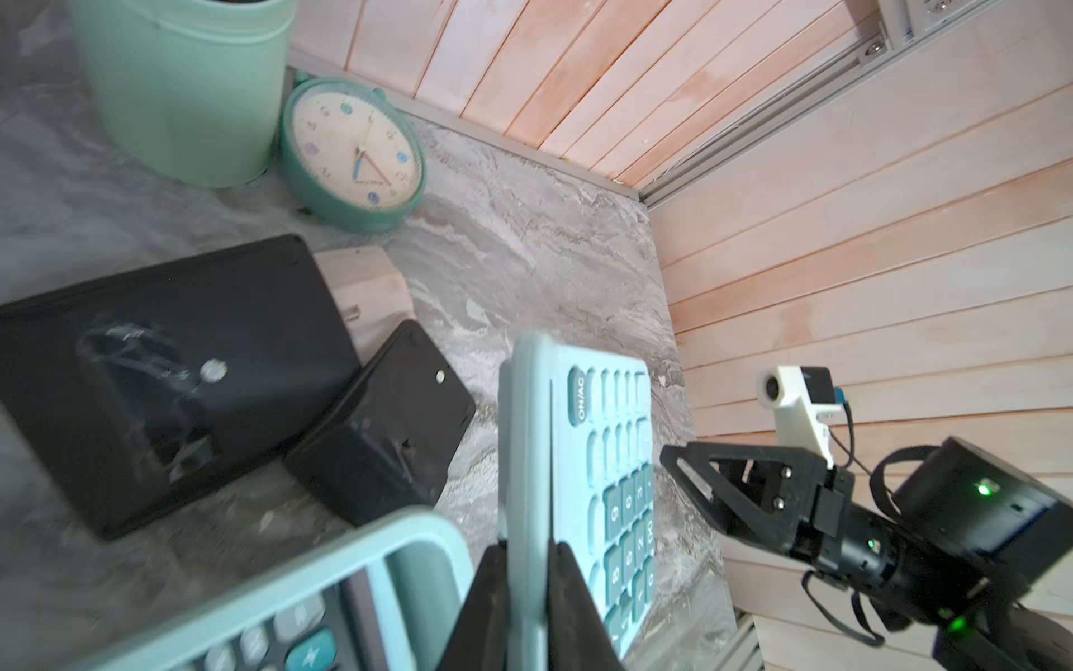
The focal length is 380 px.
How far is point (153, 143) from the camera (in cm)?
24.5
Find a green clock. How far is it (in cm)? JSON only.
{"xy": [348, 145], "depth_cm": 32.8}
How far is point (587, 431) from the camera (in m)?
0.12
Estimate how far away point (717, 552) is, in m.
0.61
